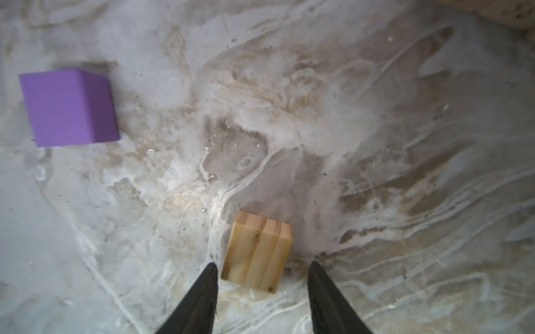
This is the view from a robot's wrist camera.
### Putting the bare wood block @ (258, 250) into the spot the purple cube @ (69, 108) currently occupies means moving it which way in the image, left or right?
left

### Which piece, right or left, would the bare wood block @ (258, 250) land in if the picture were sliced top to bottom at a point between the bare wood block @ (258, 250) and the purple cube @ (69, 108)?
right

